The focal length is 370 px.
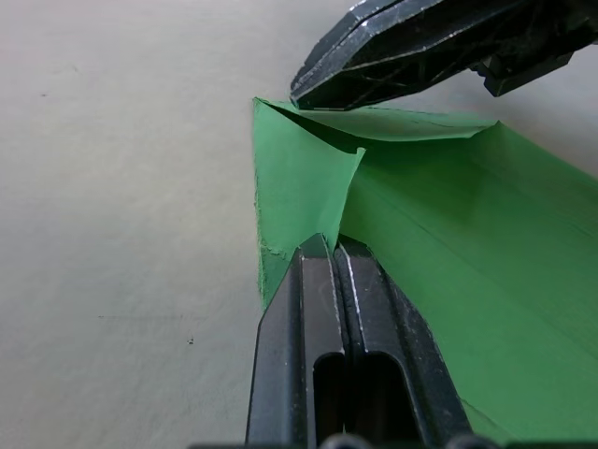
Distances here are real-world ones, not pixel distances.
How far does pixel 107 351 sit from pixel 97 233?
32mm

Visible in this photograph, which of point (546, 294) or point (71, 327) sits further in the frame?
point (546, 294)

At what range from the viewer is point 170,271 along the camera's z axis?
9.5 cm

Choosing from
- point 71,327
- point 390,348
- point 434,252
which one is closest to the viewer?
point 390,348

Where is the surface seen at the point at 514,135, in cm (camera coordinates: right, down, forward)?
(8.4, -3.5, 14.3)

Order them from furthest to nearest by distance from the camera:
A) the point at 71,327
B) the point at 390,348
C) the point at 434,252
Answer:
the point at 434,252
the point at 71,327
the point at 390,348

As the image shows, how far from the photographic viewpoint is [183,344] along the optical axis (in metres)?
0.09

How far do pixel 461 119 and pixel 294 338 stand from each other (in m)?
0.11

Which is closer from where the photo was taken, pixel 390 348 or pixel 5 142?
pixel 390 348

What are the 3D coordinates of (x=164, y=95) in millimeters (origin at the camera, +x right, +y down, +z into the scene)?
(-48, -45, 129)

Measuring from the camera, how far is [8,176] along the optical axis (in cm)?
10.2

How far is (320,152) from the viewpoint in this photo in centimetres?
11.3

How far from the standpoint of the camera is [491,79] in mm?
121

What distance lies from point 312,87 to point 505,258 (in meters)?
0.08

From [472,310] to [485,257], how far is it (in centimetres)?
1.9

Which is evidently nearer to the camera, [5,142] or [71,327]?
[71,327]

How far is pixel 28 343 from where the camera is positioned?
0.260 ft

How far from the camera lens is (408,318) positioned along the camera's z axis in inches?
2.60

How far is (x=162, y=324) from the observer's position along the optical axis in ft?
0.28

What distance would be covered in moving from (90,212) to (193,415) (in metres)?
0.06

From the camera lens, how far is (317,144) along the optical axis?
11.5 centimetres

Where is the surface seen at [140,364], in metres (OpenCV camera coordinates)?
(-0.036, 0.031, 0.081)

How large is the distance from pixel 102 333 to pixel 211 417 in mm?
32
